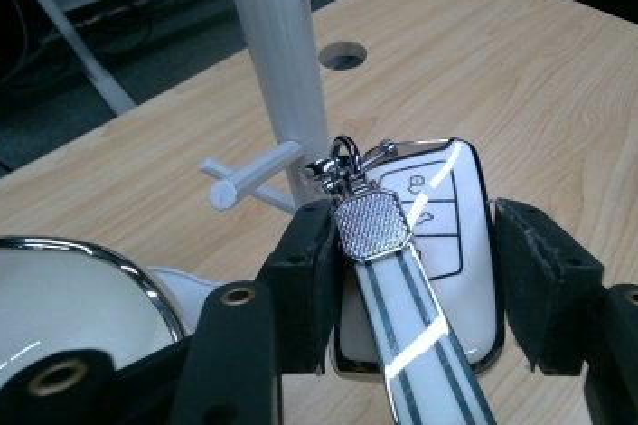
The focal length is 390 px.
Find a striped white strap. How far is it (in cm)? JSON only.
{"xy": [432, 384], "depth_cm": 6.5}
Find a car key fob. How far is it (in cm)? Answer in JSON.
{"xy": [432, 170], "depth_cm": 11.6}
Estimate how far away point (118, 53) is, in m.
1.514
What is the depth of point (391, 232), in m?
0.091
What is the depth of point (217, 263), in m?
0.269
